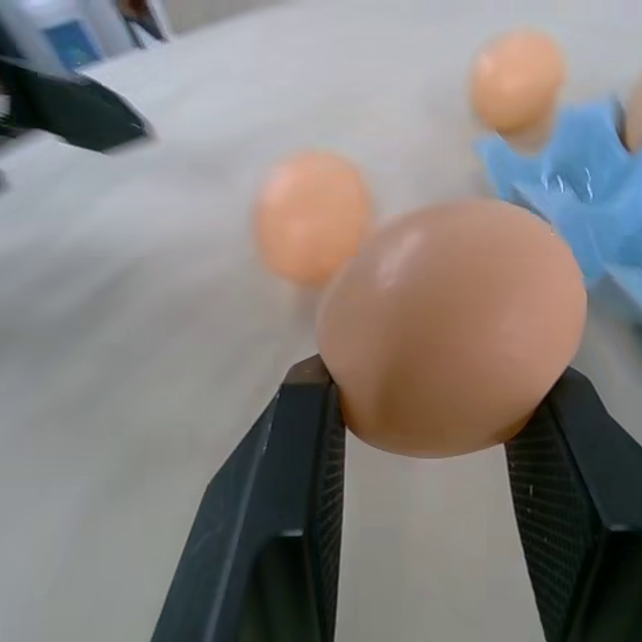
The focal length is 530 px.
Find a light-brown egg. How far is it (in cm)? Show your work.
Pixel: (313, 207)
Opposite edges: (282, 276), (341, 156)
Size in pixels = √((341 - 282)² + (276 - 156)²) = 134 px
True size ≈ 4.8 cm
Depth = focal length · true size / size in pixels = 530 · 4.8 / 134 = 19.0 cm
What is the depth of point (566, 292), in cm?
7.4
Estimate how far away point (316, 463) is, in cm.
6.3
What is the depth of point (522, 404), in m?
0.073
